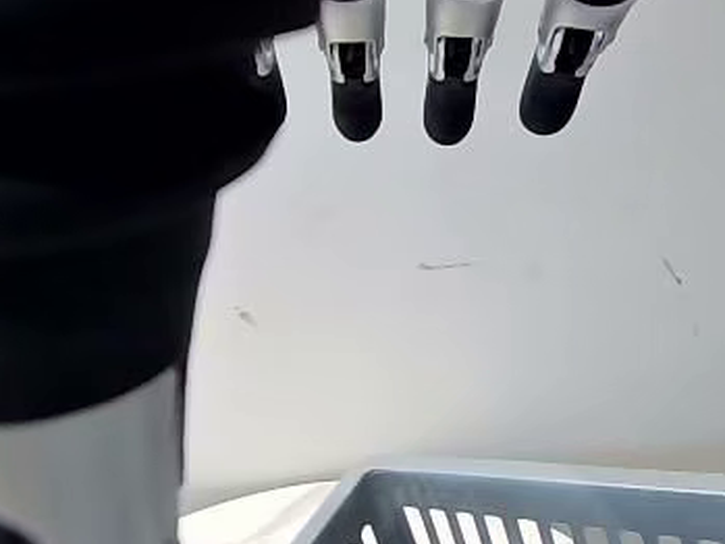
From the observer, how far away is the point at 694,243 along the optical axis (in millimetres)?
462

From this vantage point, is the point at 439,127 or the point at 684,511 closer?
the point at 439,127

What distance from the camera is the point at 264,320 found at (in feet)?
1.769

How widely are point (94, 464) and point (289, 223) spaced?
44.6 centimetres

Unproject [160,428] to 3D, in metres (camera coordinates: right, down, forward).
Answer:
(-0.022, 0.017, 0.070)

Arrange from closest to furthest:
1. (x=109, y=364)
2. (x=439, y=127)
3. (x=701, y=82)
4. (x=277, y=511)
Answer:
(x=109, y=364), (x=439, y=127), (x=701, y=82), (x=277, y=511)

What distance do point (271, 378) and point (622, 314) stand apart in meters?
0.293

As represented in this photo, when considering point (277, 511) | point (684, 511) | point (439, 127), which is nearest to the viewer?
point (439, 127)

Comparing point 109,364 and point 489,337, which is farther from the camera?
point 489,337

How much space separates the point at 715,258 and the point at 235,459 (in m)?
0.438

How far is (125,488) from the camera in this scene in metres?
0.067

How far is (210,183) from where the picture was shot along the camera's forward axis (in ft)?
0.197

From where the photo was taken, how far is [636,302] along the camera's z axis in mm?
483

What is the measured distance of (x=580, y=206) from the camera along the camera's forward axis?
1.524 ft

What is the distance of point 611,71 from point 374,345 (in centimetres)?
27.5

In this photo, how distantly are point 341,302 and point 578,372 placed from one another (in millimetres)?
195

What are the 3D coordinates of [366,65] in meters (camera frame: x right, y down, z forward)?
(0.001, -0.057, 0.168)

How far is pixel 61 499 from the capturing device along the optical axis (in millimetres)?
63

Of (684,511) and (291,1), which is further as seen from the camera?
(684,511)

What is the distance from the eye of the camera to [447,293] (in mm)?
503

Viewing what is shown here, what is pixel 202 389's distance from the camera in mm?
575

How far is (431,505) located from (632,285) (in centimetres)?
23.6

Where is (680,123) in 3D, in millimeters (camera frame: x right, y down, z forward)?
(220, -104, 438)
